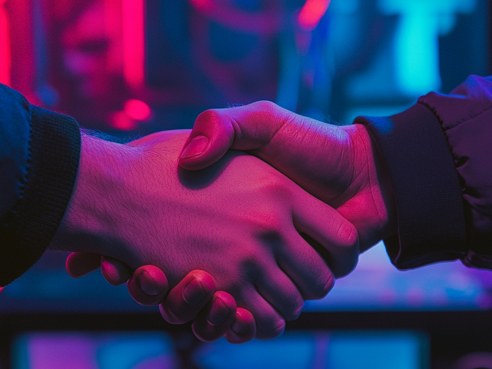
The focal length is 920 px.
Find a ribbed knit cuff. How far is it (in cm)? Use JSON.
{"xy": [43, 190], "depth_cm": 53.9}
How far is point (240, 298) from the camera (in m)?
0.628
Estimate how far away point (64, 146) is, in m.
0.553
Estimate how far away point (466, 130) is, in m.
0.577
